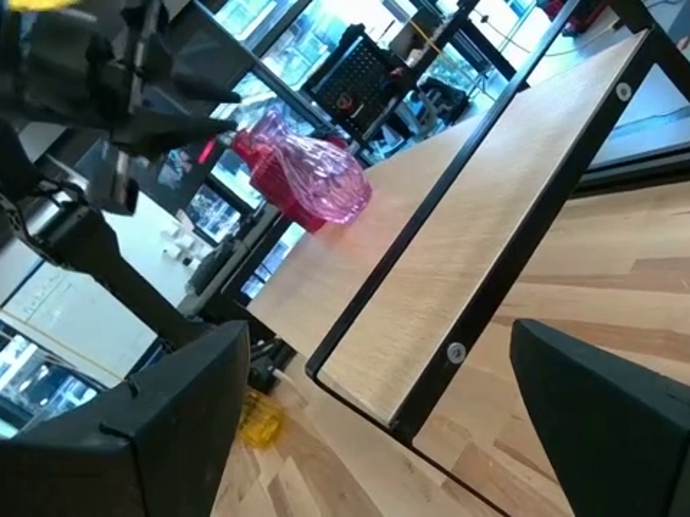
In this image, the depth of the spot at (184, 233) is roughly 335.6 centimetres.
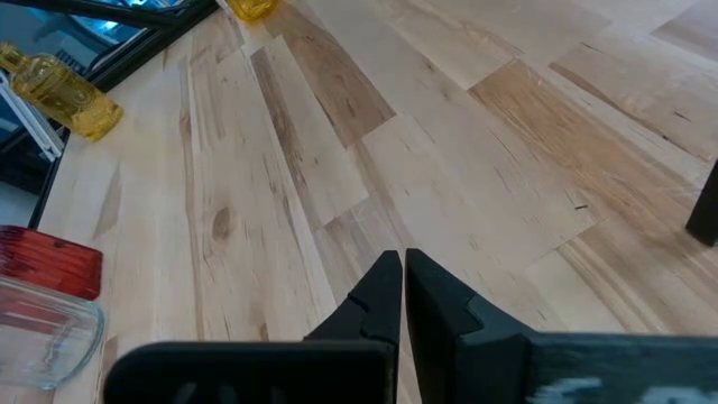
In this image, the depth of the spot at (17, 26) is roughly 163.5 centimetres.
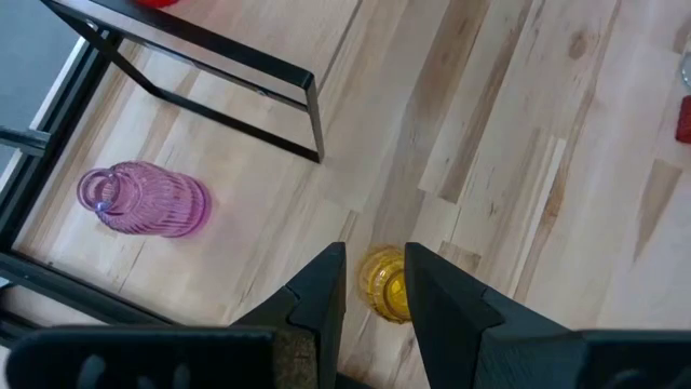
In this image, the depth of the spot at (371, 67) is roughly 38.5 centimetres.
